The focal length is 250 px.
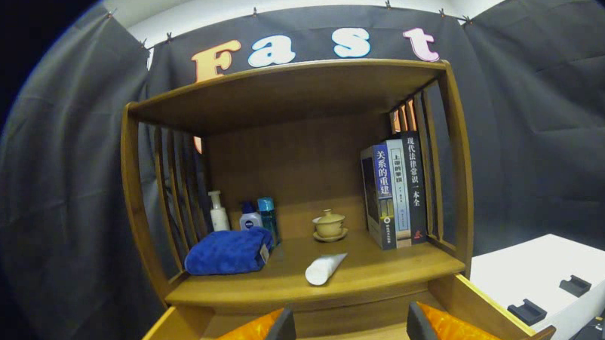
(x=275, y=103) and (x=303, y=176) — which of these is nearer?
(x=275, y=103)

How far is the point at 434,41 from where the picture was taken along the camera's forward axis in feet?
3.600

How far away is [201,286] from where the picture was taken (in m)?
0.401

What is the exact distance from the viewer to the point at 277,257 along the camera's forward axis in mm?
535

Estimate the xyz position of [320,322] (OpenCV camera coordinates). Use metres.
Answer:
(0.021, 0.330, 0.387)

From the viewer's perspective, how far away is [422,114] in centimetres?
48.1

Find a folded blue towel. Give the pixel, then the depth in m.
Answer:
[228, 251], 0.464 m

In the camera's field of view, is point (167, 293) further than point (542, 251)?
No

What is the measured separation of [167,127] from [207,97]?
0.176 meters

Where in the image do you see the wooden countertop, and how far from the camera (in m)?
(382, 271), 0.367 m

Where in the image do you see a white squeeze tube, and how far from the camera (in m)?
(325,268), 0.365 m

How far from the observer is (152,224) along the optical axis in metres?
1.032

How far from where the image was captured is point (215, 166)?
720mm

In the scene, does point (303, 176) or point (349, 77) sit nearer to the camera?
point (349, 77)

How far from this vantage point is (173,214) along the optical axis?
1.599 feet

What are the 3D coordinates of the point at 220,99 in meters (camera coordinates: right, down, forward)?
(-0.158, -0.158, 0.435)

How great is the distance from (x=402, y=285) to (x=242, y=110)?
50.6 cm

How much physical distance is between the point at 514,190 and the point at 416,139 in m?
0.827

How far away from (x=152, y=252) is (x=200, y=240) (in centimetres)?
20.0

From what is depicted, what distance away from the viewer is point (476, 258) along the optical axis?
0.532 meters
